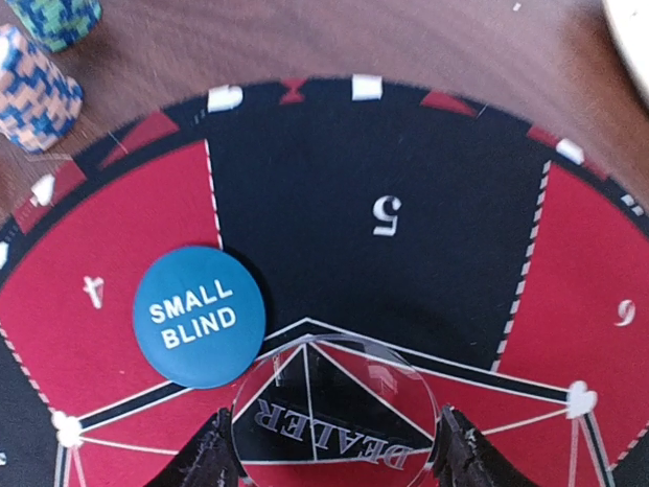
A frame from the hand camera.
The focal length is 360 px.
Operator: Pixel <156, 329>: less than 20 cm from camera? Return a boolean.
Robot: true
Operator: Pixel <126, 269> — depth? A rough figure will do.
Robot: 12 cm
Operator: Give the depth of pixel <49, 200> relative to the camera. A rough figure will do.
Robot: 13 cm
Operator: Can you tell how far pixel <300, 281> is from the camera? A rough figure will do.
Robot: 12 cm
